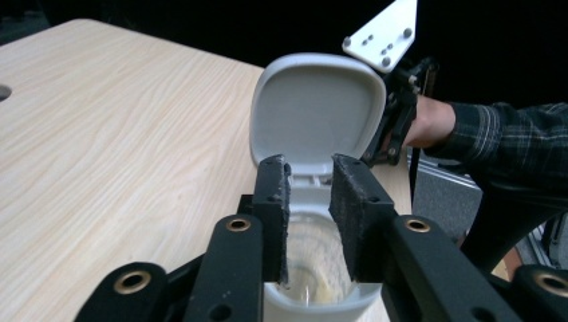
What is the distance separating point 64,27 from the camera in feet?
1.609

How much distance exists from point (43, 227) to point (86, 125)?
0.450ft

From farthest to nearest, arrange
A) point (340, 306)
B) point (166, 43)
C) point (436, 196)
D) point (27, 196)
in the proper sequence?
point (436, 196) → point (166, 43) → point (27, 196) → point (340, 306)

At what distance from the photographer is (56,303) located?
0.205 meters

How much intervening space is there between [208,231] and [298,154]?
0.128m

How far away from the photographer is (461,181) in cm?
139.7

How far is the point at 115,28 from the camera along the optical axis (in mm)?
515

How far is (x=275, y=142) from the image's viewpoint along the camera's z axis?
18.2 cm

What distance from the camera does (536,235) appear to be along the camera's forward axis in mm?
1179

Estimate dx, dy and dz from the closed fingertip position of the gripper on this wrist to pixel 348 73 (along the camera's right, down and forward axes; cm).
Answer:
(2.6, -5.6, 4.5)

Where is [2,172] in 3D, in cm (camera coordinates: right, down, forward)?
(-26.6, 1.0, 27.2)

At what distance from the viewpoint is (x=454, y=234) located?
3.841 ft

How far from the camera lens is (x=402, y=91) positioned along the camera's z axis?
25.3 centimetres

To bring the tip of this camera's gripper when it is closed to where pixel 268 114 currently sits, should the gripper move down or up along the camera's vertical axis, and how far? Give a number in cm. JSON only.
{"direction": "up", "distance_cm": 3.4}

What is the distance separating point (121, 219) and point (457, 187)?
1470 millimetres

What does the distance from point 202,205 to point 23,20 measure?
8.008ft

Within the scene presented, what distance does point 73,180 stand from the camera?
0.279 metres

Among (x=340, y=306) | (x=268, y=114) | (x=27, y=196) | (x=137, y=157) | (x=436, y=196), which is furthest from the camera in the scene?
(x=436, y=196)

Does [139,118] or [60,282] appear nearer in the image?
[60,282]

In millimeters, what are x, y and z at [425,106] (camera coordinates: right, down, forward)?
(147, -57, 302)

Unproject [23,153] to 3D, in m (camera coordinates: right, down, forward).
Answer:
(-0.264, -0.008, 0.291)

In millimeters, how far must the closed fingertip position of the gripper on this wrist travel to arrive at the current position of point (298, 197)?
77

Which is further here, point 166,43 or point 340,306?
point 166,43

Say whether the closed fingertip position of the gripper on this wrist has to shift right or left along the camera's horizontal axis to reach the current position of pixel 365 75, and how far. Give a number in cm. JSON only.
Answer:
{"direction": "right", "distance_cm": 3.5}

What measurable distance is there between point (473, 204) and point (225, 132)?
134.3 centimetres

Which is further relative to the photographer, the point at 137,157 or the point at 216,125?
the point at 216,125

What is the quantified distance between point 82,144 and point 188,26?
1244mm
